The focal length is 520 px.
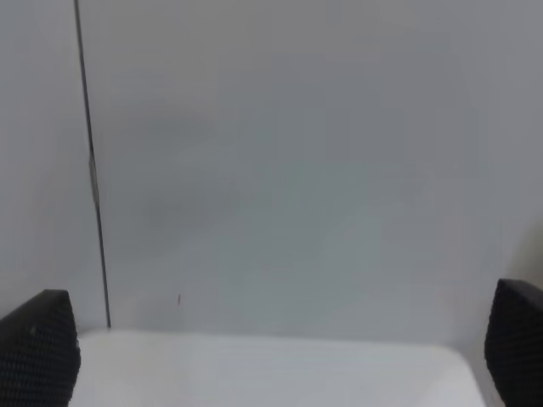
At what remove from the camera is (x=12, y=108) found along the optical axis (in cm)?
43.8

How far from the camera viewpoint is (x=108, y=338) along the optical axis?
52.2 cm

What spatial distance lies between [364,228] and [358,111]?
121 millimetres

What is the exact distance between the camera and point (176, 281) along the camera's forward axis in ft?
1.749

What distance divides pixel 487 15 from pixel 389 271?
0.834ft

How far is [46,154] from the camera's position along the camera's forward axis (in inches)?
18.12

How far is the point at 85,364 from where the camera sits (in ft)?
1.616

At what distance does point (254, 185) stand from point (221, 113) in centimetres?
7.5

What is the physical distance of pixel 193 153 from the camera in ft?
1.527

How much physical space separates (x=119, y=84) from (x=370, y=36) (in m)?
0.210

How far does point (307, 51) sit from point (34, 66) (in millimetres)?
220

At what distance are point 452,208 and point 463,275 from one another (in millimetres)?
84

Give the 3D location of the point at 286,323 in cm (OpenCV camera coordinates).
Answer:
(1.7, 13.0, 56.3)

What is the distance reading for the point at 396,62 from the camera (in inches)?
16.89

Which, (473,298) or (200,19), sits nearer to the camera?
(200,19)

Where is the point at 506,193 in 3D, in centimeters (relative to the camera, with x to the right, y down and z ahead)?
(22.2, -1.0, 49.2)

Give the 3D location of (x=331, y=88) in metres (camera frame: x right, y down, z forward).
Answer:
(0.051, -0.097, 0.439)

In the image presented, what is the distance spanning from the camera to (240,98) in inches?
17.36

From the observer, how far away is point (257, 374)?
0.513 m

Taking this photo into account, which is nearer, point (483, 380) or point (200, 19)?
point (200, 19)
